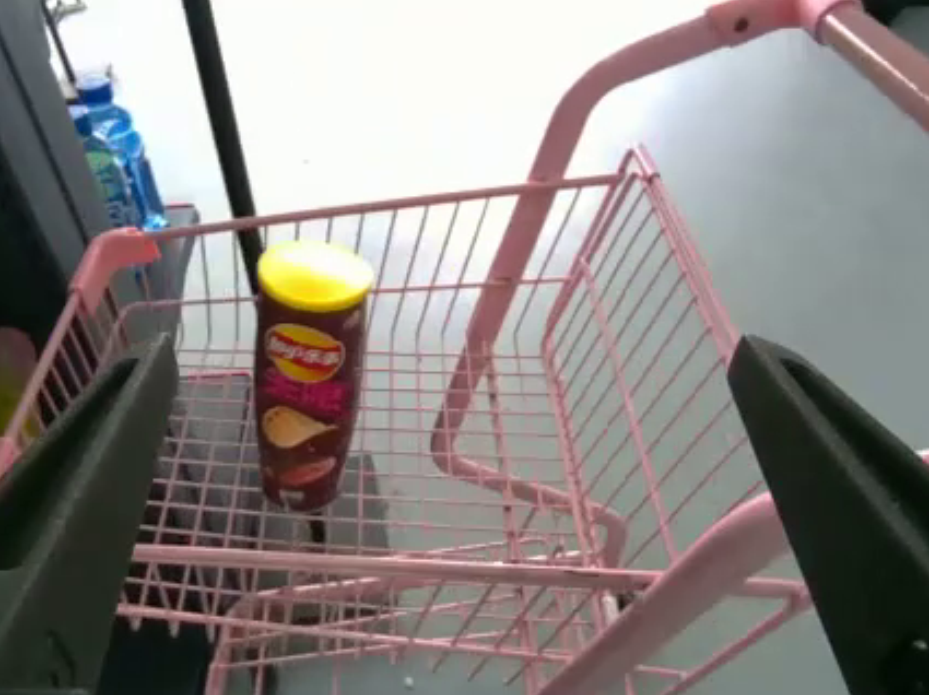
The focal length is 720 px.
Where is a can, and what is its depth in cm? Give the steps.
Position in the image: (294, 333)
Edges: (254, 373), (361, 378)
Apparent size = √((361 - 254)² + (378 - 373)²) = 107 px
True size ≈ 6.2 cm
Depth = focal length × true size / apparent size = 720 × 6.2 / 107 = 41.7 cm
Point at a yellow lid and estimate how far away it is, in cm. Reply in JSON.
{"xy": [318, 267], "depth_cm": 39.1}
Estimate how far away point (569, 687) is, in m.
0.362
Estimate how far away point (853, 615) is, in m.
0.087
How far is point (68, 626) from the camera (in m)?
0.082
